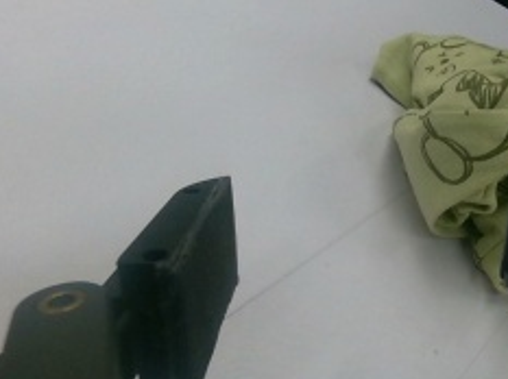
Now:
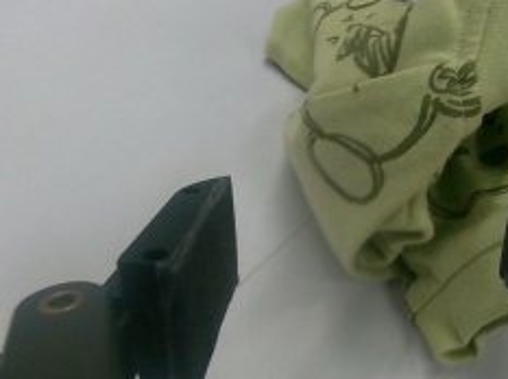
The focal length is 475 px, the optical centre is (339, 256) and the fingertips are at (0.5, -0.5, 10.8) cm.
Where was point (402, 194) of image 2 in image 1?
[481, 183]
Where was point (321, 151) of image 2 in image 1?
[431, 146]
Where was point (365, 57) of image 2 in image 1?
[477, 95]
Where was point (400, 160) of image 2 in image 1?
[485, 162]
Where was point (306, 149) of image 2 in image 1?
[420, 142]
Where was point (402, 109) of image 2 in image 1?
[494, 133]
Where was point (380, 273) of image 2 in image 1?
[453, 232]
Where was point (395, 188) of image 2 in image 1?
[478, 179]
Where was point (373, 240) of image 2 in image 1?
[451, 208]
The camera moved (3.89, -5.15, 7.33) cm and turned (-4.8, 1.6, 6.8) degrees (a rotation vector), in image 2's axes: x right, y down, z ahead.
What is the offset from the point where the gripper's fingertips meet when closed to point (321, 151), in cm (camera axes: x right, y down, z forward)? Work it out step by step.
Match in image 1: (431, 146)
Lens distortion: small
Corrected for the turn = (431, 146) rotated by (4.8, -1.6, -6.8) degrees = (403, 94)
Parallax in x = 403 − 321 = 82 px
Pixels from centre = 403 − 339 = 64 px
Depth = (focal length × move right − pixels from centre × move ahead) ÷ parallax = (475 × 3.89 − 64 × 7.33) ÷ 82 = (1847.75 − 469.12) ÷ 82 = 1378.63 ÷ 82 = 16.8 cm
Right of the camera = (x − centre x) × depth ÷ focal length = (321 − 339) × 16.8 ÷ 475 = -0.6 cm
Down from the camera = (y − centre y) × depth ÷ focal length = (151 − 256) × 16.8 ÷ 475 = -3.7 cm
From the fingertips = (right, down, depth) − fingertips = (-0.6, -3.7, 16.8) − (0.5, -0.5, 10.8) = (-1.1, -3.2, 6.0) cm
Between the fingers? no
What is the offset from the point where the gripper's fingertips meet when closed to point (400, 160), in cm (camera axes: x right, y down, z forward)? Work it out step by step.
Match in image 1: (485, 162)
Lens distortion: small
Corrected for the turn = (485, 162) rotated by (4.8, -1.6, -6.8) degrees = (459, 105)
Parallax in x = 459 − 400 = 59 px
Pixels from centre = 459 − 339 = 120 px
Depth = (focal length × move right − pixels from centre × move ahead) ÷ parallax = (475 × 3.89 − 120 × 7.33) ÷ 59 = (1847.75 − 879.6) ÷ 59 = 968.15 ÷ 59 = 16.4 cm
Right of the camera = (x − centre x) × depth ÷ focal length = (400 − 339) × 16.4 ÷ 475 = 2.1 cm
Down from the camera = (y − centre y) × depth ÷ focal length = (160 − 256) × 16.4 ÷ 475 = -3.3 cm
From the fingertips = (right, down, depth) − fingertips = (2.1, -3.3, 16.4) − (0.5, -0.5, 10.8) = (1.6, -2.8, 5.6) cm
Between the fingers? no
